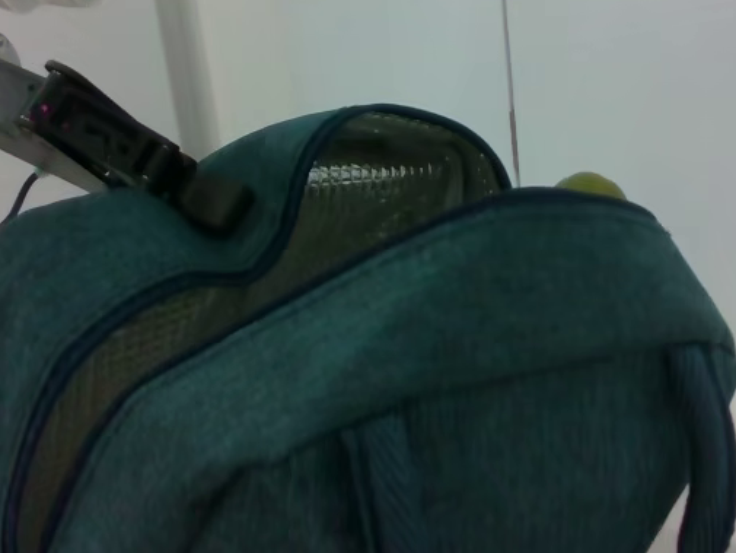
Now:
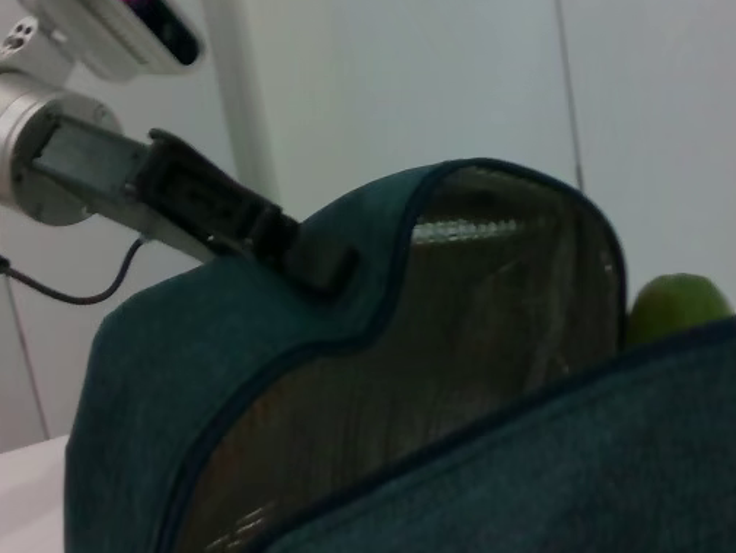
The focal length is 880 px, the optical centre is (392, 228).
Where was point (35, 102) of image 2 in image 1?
out of view
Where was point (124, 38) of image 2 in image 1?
out of view
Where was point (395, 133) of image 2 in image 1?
[326, 77]
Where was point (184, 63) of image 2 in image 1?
out of view
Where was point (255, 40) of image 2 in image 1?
out of view
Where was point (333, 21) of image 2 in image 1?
out of view
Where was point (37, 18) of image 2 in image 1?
out of view
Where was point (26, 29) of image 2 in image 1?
out of view
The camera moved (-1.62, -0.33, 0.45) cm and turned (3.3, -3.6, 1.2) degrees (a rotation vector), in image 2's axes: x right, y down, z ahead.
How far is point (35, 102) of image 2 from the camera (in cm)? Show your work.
In image 1: out of view, so can't triangulate
Depth: about 35.8 cm
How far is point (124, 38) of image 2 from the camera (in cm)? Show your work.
In image 1: out of view, so can't triangulate
Depth: about 41.2 cm
